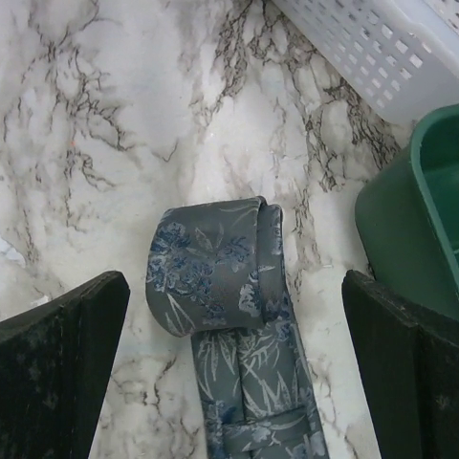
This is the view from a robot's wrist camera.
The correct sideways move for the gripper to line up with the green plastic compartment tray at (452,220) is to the right.
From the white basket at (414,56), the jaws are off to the left as seen in the photo.
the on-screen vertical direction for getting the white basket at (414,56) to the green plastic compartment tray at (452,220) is down
